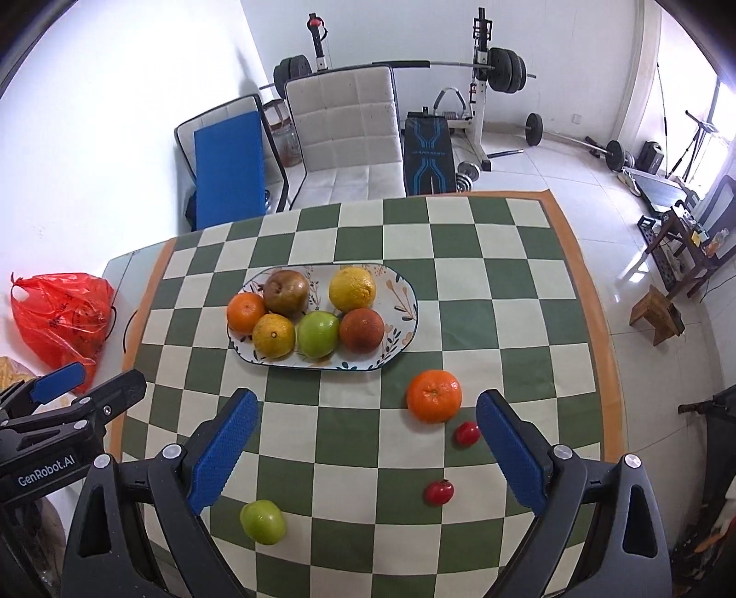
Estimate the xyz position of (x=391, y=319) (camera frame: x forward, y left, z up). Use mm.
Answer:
(384, -35, -9)

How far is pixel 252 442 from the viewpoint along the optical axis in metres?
0.337

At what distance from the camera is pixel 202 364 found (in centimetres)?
40.1

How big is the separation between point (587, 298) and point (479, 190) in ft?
4.538

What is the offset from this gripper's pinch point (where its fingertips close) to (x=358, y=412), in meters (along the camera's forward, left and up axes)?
(0.213, 0.010, -0.089)

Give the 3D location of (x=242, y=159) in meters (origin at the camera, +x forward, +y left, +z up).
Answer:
(0.856, 0.451, 0.558)

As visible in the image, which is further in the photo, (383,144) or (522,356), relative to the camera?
(383,144)

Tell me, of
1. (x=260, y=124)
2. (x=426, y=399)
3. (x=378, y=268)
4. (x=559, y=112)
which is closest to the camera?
(x=426, y=399)

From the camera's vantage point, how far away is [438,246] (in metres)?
0.440

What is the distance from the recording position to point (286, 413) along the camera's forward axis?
0.352m

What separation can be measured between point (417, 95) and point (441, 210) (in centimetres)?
182.7

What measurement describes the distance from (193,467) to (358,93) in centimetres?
110.3

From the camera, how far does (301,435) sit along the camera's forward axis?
1.104 feet

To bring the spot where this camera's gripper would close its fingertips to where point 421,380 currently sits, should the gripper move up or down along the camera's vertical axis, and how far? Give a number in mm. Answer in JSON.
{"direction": "down", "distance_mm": 40}

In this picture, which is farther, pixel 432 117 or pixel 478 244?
pixel 432 117

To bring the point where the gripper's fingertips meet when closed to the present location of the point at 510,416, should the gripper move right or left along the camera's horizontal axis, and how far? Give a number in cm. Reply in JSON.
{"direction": "right", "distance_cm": 5.1}

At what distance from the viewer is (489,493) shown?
0.886 ft

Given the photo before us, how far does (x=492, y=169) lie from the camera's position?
1.586 meters

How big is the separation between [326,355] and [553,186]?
1.947 meters

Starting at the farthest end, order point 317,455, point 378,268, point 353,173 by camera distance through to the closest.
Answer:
point 353,173, point 378,268, point 317,455

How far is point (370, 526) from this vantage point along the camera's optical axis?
273 mm

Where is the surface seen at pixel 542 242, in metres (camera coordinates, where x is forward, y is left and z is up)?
(0.418, -0.310, 0.122)

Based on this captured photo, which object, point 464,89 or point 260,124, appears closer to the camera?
point 260,124

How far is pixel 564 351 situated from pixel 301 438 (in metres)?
0.384

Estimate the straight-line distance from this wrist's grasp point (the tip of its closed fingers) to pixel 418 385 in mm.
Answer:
191

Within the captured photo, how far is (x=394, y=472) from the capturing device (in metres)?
0.302

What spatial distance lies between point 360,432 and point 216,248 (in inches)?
17.68
